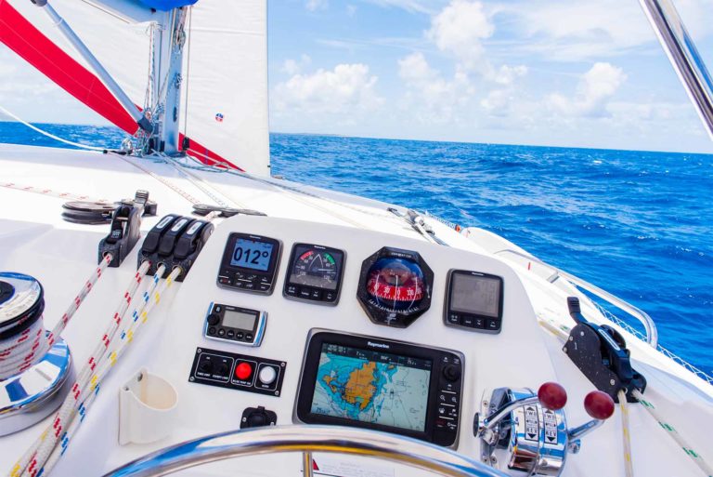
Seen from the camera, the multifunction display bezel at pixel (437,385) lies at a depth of 101.5 cm.
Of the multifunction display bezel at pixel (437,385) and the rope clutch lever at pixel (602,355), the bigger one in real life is the multifunction display bezel.
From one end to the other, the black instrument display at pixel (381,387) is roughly 27.9 cm.
